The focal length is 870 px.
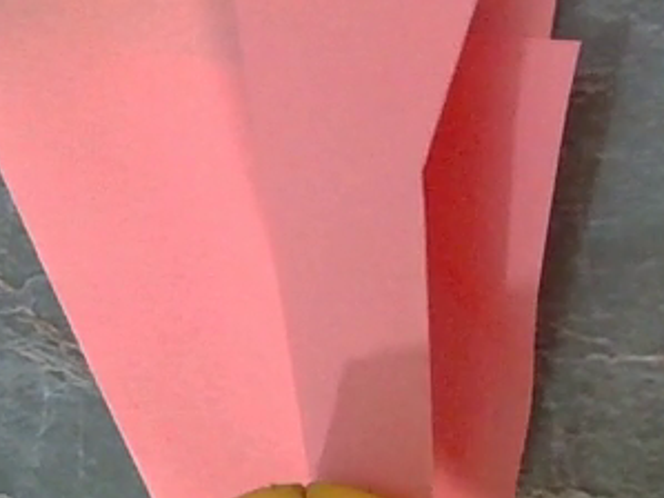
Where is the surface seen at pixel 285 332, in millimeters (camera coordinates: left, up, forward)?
(6, -10, 107)

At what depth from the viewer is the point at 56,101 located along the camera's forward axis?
0.127 metres

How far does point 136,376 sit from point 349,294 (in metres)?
0.035

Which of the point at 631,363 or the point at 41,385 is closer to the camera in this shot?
the point at 631,363

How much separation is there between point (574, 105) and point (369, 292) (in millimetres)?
31

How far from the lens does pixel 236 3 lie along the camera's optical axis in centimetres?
11.1

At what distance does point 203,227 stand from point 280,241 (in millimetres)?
12

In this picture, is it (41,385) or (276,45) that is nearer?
(276,45)

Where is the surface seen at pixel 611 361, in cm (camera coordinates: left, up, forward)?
(-2.9, -1.1, 9.1)

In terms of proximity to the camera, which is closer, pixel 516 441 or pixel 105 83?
pixel 516 441

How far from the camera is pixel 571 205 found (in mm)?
93

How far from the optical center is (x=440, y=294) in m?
0.097

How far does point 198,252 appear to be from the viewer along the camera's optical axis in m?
0.114

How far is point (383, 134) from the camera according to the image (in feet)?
0.328

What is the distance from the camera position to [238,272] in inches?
4.35

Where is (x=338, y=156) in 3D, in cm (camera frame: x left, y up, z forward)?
(-0.1, 1.1, 10.3)

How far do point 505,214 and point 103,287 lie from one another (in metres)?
0.059

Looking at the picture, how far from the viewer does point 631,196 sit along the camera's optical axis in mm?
90

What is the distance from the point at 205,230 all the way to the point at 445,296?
34mm

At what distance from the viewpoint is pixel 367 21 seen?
101 mm

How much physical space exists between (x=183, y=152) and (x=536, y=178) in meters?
0.048
